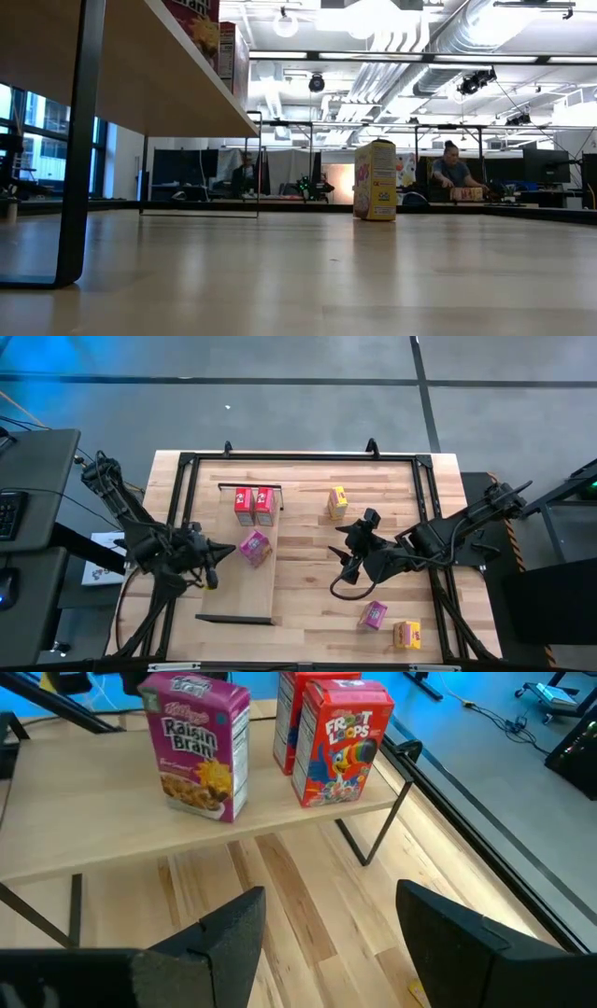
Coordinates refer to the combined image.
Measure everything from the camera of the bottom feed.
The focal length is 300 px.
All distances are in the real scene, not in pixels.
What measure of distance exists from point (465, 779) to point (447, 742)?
1.654ft

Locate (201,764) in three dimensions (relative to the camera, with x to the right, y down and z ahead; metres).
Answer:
(-0.089, -0.066, 0.260)

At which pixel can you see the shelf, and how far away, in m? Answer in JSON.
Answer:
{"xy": [121, 821], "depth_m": 0.296}

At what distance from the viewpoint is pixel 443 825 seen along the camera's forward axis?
57.7 cm

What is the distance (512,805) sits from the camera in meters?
2.104

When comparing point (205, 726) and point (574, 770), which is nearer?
point (205, 726)

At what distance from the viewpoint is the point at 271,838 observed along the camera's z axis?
1.638ft

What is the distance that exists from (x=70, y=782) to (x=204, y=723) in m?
0.195

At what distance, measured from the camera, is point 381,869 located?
0.491 metres

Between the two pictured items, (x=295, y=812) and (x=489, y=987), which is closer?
(x=489, y=987)

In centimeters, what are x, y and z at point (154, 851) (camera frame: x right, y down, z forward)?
(-14.1, 1.0, 28.4)

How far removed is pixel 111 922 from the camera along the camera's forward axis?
1.244 feet

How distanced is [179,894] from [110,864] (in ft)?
0.497

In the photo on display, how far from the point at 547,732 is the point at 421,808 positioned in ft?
10.701

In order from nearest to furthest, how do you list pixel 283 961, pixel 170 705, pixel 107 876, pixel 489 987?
pixel 489 987, pixel 170 705, pixel 283 961, pixel 107 876

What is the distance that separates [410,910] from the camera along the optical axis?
0.093 metres

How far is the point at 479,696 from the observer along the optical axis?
3.201 metres

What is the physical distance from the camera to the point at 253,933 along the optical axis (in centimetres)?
8.5
